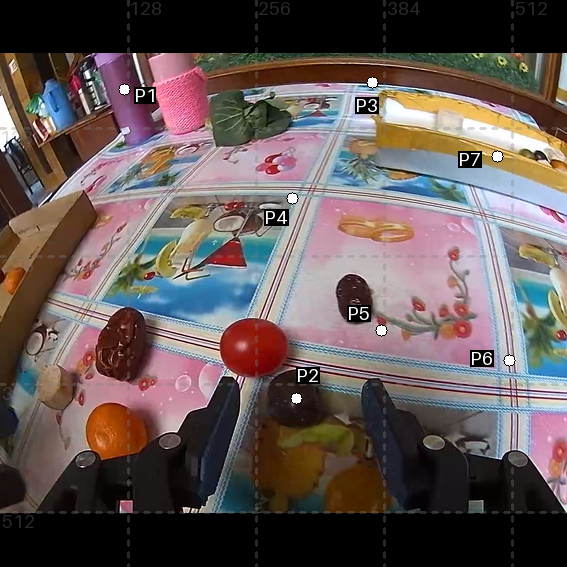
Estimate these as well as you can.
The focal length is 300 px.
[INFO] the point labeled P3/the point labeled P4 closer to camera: point labeled P4
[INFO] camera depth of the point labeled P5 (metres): 0.151
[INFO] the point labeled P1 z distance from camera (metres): 0.372
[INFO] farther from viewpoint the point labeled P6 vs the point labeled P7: point labeled P7
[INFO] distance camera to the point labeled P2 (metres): 0.118
